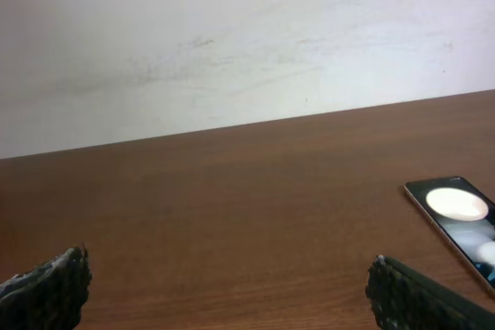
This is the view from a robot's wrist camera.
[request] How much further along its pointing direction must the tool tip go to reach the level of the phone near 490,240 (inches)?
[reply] Approx. 6.0 inches.
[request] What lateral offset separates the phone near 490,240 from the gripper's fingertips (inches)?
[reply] Something like 9.6 inches right.
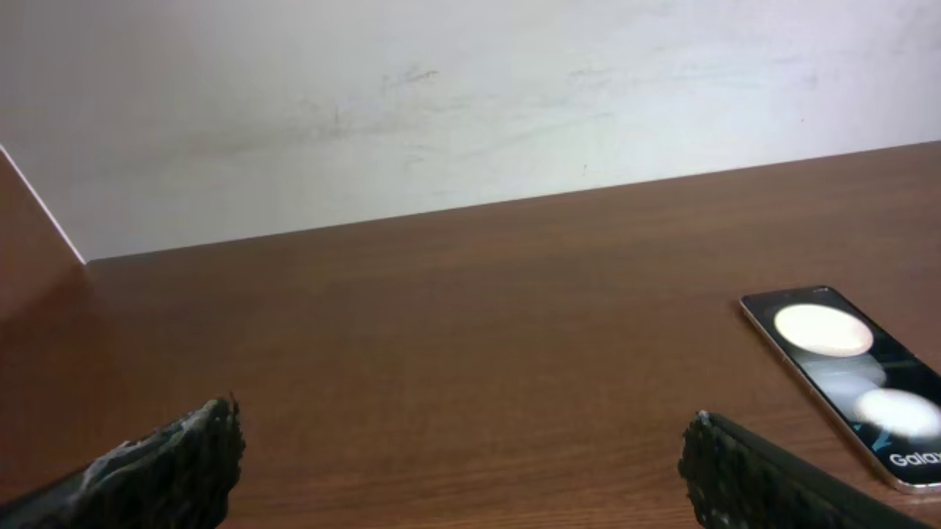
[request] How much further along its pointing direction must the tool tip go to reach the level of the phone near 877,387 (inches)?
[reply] Approx. 6.0 inches.
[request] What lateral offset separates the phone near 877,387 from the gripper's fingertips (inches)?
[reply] Something like 9.6 inches right.
